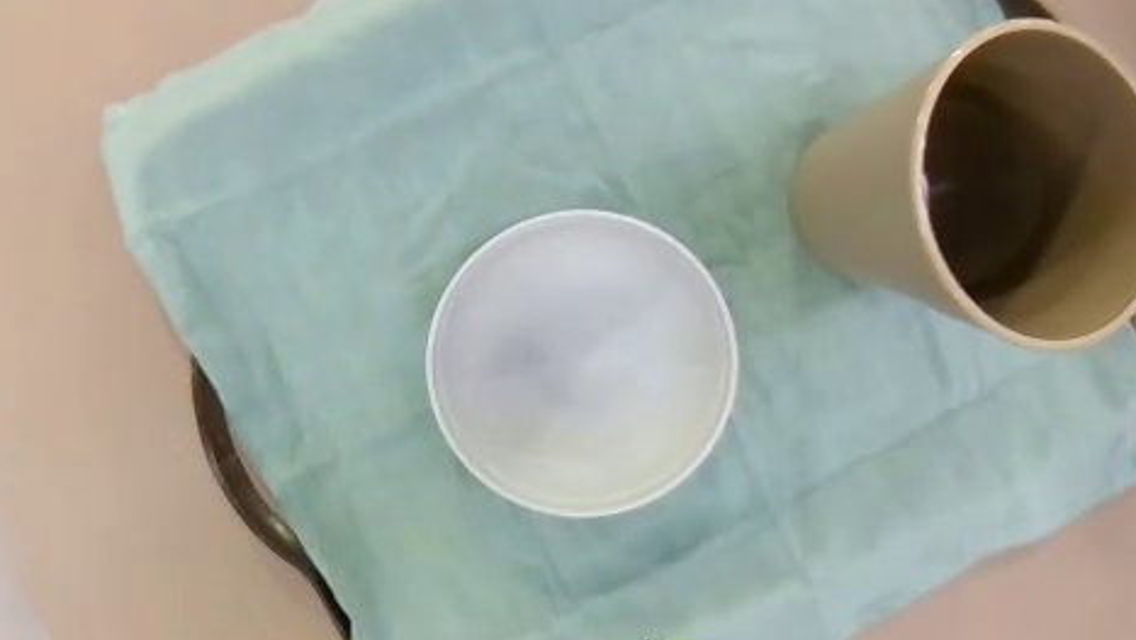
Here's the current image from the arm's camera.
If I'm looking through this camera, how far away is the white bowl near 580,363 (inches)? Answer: 14.0
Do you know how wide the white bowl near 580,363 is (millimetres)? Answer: 124
